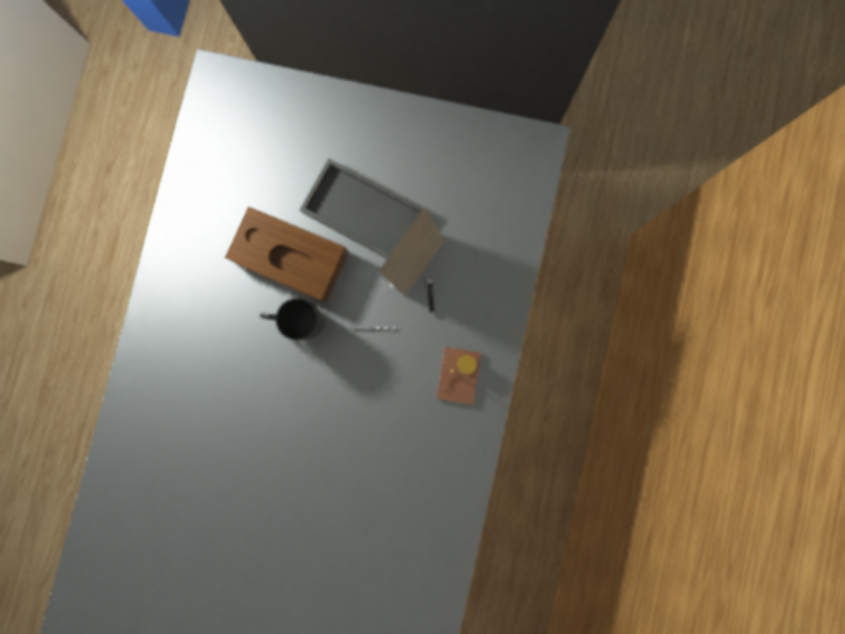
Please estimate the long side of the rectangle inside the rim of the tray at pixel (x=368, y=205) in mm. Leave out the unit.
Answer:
196
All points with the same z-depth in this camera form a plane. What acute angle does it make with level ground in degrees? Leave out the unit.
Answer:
5
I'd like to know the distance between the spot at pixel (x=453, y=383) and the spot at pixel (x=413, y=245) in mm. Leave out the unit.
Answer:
268
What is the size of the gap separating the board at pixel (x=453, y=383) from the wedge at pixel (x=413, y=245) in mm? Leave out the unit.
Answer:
121
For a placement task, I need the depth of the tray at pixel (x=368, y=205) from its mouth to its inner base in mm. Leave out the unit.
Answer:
17
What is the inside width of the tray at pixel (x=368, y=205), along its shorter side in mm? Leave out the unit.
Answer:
97
